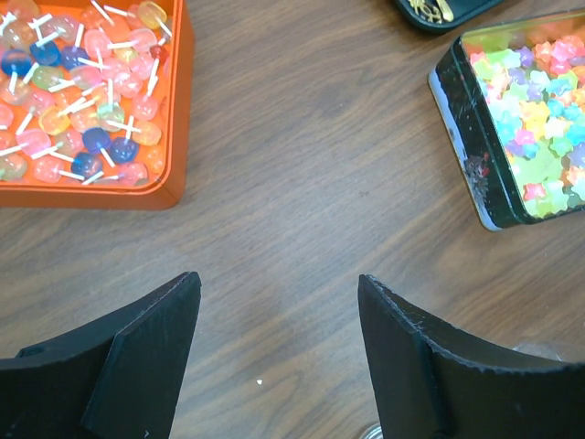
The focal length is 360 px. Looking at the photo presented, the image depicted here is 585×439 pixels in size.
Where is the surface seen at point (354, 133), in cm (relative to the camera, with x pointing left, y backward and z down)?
(-5.1, -32.9, -8.2)

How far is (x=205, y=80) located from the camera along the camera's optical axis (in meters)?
0.322

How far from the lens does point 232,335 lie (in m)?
0.286

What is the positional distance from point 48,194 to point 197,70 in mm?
163

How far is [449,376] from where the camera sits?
64mm

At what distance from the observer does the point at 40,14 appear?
30.6 centimetres

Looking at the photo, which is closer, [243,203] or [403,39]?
[243,203]

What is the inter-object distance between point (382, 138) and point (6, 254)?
329 millimetres

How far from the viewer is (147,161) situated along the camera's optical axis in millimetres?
297

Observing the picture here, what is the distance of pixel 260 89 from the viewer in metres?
0.326

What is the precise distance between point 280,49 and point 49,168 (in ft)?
0.739

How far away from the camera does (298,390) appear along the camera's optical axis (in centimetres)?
28.4

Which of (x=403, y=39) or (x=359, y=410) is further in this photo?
(x=403, y=39)

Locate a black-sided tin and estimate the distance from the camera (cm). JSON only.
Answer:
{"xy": [462, 137], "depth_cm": 32.2}

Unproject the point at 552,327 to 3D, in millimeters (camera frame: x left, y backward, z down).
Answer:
(-229, -317, 95)

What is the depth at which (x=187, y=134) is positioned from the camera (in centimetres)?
31.0

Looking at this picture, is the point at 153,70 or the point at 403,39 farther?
the point at 403,39

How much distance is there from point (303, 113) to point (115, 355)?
11.16 inches
